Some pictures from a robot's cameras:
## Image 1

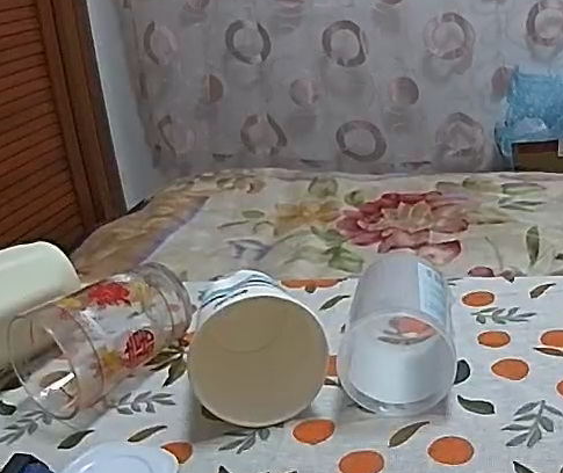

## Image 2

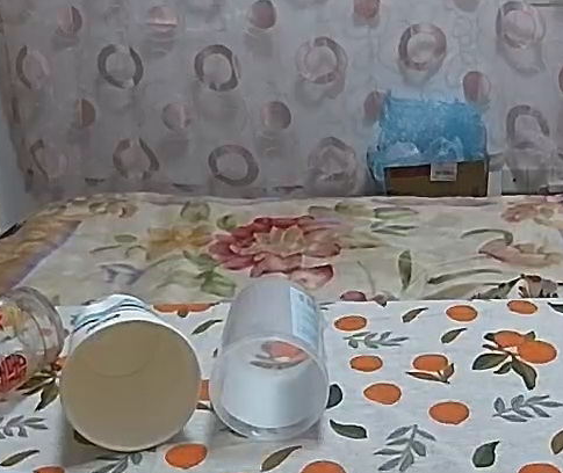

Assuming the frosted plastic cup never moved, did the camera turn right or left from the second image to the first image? left
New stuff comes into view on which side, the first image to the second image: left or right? right
